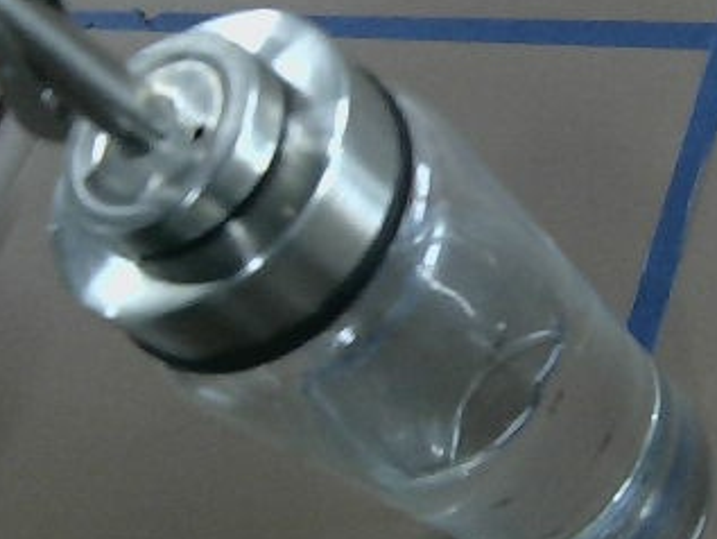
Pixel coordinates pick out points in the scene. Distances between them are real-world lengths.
The spot at pixel (x=473, y=383) and the spot at pixel (x=5, y=175) are 34.7 cm apart.
A straight line from the spot at pixel (x=494, y=517) to the spot at pixel (x=136, y=506) would be 18.5 cm long.
The camera's distance to the spot at pixel (x=161, y=390) comes out to 36.8 cm.
The spot at pixel (x=5, y=175) appears at a camera distance of 46.8 cm.
